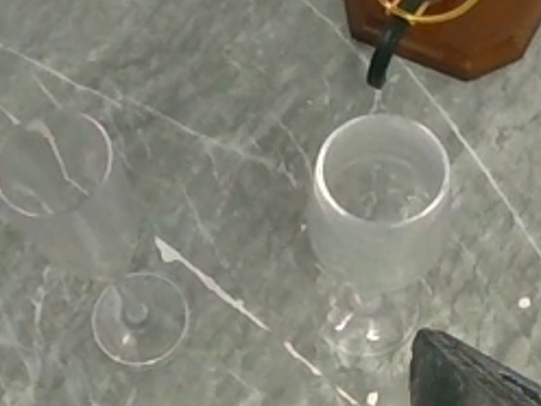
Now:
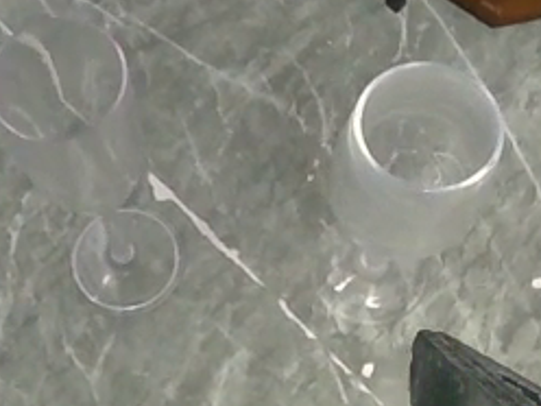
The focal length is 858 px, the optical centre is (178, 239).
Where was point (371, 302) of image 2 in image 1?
[371, 335]
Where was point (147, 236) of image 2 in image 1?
[158, 295]
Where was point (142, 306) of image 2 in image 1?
[160, 360]
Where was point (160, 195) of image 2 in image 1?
[167, 257]
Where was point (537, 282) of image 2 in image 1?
[523, 302]
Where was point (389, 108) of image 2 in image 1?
[352, 156]
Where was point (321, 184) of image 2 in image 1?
[309, 232]
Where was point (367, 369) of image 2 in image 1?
[372, 399]
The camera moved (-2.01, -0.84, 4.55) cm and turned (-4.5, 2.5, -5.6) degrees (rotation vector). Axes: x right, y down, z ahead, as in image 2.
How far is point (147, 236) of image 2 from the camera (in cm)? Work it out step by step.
In image 1: (158, 295)
Lens distortion: small
Corrected for the turn = (158, 295) rotated by (4.5, -2.5, 5.6) degrees = (119, 224)
Disparity in x = 119 - 147 = -28 px
Pixels from centre = 119 - 178 = -59 px
Depth = (focal length * move right - pixels from centre * move ahead) / disparity = (858 * (-2.01) - (-59) * 4.55) / (-28) = (-1724.58 - (-268.45)) / (-28) = -1456.13 / (-28) = 52.0 cm
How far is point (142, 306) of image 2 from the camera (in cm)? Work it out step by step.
In image 1: (160, 360)
Lens distortion: small
Corrected for the turn = (160, 360) rotated by (4.5, -2.5, 5.6) degrees = (114, 288)
Disparity in x = 114 - 142 = -28 px
Pixels from centre = 114 - 178 = -64 px
Depth = (focal length * move right - pixels from centre * move ahead) / disparity = (858 * (-2.01) - (-64) * 4.55) / (-28) = (-1724.58 - (-291.2)) / (-28) = -1433.38 / (-28) = 51.2 cm
